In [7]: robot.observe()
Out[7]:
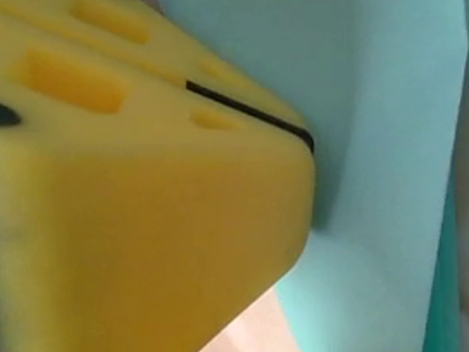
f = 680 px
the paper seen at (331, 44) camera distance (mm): 83
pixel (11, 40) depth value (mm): 65
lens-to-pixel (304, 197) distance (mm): 76
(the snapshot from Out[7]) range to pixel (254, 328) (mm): 103
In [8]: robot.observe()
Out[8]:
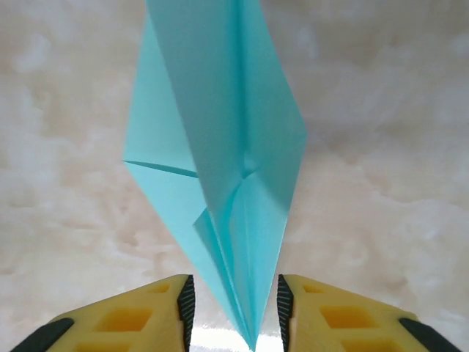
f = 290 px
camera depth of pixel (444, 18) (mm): 144
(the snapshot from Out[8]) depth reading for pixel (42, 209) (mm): 177
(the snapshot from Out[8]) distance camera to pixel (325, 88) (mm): 153
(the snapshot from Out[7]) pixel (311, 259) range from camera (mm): 89
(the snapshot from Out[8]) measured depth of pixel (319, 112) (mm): 154
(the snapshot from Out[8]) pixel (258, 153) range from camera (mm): 141
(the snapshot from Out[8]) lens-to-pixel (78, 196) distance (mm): 174
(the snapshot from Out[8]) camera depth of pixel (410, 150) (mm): 151
